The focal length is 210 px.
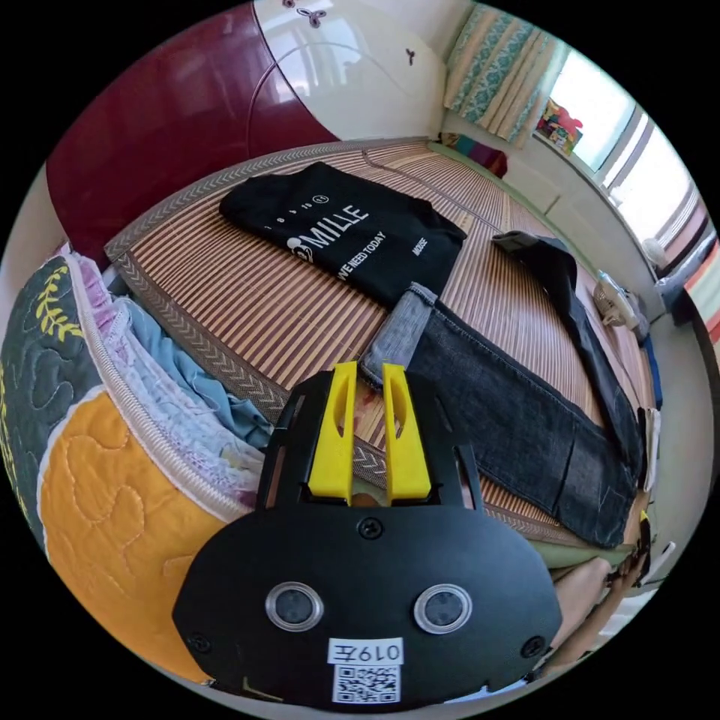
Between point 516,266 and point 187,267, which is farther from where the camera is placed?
point 516,266

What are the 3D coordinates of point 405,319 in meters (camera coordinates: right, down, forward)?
(0.056, -0.063, 0.279)

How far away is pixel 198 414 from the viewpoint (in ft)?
0.482

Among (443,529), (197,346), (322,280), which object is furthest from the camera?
(322,280)

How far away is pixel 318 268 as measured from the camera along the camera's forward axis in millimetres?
307

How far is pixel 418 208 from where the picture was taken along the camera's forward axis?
401mm

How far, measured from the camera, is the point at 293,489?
0.061m

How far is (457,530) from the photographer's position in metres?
0.044

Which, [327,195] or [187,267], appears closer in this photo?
[187,267]

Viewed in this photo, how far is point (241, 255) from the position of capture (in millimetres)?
279

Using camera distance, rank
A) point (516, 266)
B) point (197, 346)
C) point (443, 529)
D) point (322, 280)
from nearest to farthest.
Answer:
point (443, 529)
point (197, 346)
point (322, 280)
point (516, 266)

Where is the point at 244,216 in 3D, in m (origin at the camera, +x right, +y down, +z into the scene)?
(-0.212, -0.265, 0.283)

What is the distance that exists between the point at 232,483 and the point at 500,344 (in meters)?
0.426

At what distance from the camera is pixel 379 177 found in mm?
500

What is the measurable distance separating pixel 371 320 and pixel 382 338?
50 mm

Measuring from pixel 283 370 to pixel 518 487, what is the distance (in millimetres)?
397

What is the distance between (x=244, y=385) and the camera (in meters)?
0.217

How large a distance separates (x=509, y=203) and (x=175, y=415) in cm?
147.8

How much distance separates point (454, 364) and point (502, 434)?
0.138 m

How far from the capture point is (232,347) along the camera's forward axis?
228 millimetres

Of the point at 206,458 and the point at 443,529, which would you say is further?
the point at 206,458

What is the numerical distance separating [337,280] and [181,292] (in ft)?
0.790

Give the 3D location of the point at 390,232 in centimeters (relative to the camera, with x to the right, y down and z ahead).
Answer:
(5.1, -25.9, 36.0)
